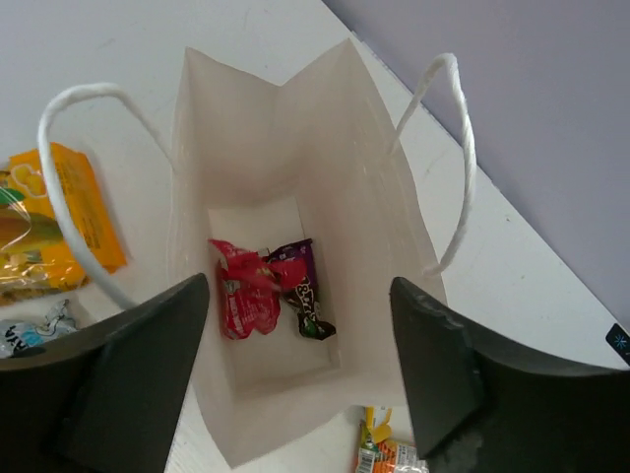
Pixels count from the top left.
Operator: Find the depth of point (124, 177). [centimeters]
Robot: 44.3cm
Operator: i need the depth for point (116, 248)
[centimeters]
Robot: 39.7cm
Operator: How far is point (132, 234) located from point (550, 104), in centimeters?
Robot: 48.6cm
